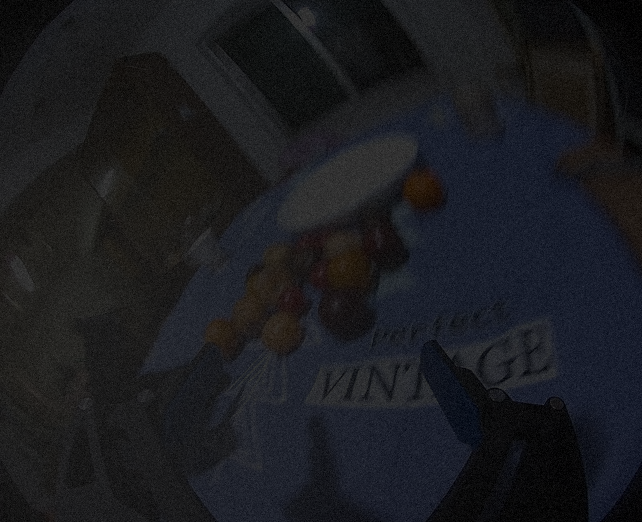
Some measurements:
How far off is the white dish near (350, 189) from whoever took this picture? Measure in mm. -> 385 mm
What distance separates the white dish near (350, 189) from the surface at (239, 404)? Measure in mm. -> 343 mm
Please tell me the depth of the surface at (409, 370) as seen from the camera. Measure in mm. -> 136 mm
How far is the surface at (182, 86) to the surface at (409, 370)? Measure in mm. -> 1856 mm
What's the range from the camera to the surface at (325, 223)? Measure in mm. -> 287 mm
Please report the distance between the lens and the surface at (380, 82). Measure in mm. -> 1124 mm
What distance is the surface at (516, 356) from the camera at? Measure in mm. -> 97 mm
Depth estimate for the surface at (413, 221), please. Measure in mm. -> 240 mm
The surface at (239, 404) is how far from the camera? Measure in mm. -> 200 mm
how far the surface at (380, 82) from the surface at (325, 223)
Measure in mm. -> 1411 mm
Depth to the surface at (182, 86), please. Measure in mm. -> 1067 mm
